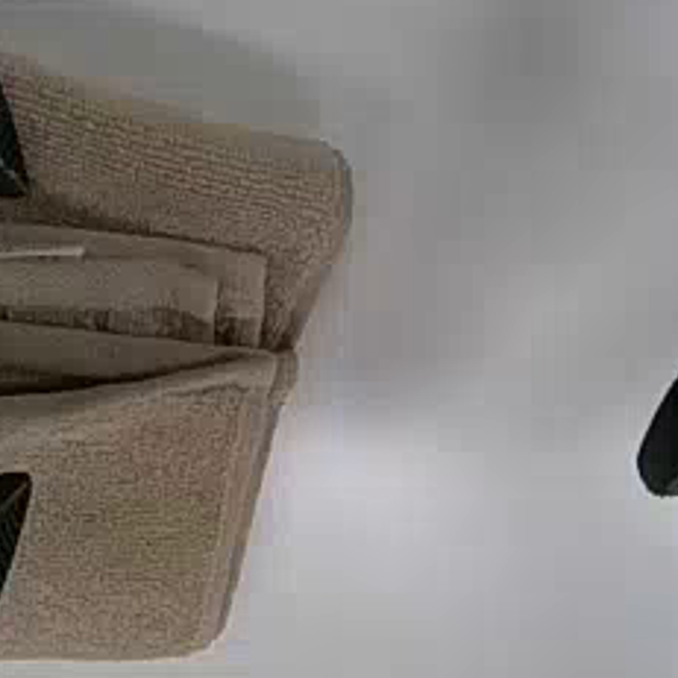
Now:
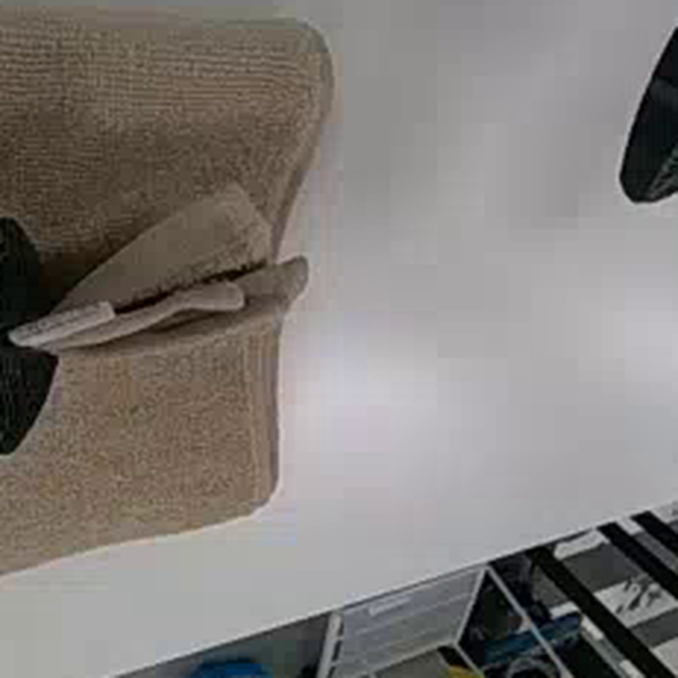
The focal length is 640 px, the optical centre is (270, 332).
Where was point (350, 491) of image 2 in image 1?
[280, 658]
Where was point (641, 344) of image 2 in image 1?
[642, 557]
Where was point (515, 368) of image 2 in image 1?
[490, 560]
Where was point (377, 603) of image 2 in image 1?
out of view
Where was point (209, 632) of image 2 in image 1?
out of view
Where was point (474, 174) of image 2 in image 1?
[467, 356]
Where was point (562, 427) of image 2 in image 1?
[538, 628]
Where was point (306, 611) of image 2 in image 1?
out of view
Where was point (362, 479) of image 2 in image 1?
[296, 648]
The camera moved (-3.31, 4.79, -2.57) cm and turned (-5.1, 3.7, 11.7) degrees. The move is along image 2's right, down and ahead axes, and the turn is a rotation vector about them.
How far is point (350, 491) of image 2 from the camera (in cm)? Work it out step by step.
Match in image 1: (280, 658)
Lens distortion: small
Without the rotation = (280, 658) rotated by (5.1, -3.7, -11.7) degrees = (297, 585)
Parallax in y = 585 - 491 = 94 px
Pixels from centre = 585 - 332 = 253 px
Depth = (focal length · move down - pixels from centre · move ahead) / parallax = (640 · 4.79 - 253 · (-2.57)) / 94 = (3065.6 - (-650.21)) / 94 = 3715.81 / 94 = 39.5 cm
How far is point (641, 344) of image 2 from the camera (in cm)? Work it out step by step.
Match in image 1: (642, 557)
Lens distortion: small
Without the rotation = (642, 557) rotated by (5.1, -3.7, -11.7) degrees = (611, 418)
Parallax in y = 418 - 344 = 74 px
Pixels from centre = 418 - 332 = 86 px
Depth = (focal length · move down - pixels from centre · move ahead) / parallax = (640 · 4.79 - 86 · (-2.57)) / 74 = (3065.6 - (-221.02)) / 74 = 3286.62 / 74 = 44.4 cm
